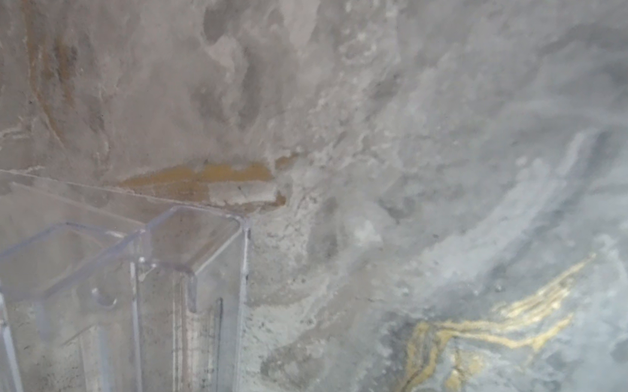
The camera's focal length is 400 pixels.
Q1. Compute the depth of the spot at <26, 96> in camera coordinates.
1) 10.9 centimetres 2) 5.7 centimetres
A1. 1) 10.9 centimetres

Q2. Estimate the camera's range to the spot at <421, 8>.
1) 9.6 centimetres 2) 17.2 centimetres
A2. 1) 9.6 centimetres

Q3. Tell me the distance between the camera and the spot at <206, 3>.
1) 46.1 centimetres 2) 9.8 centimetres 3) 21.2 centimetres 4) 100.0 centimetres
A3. 2) 9.8 centimetres

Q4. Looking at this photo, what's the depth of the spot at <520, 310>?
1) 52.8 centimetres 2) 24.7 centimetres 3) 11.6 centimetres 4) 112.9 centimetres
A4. 3) 11.6 centimetres

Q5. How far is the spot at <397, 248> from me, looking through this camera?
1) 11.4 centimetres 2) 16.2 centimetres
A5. 1) 11.4 centimetres

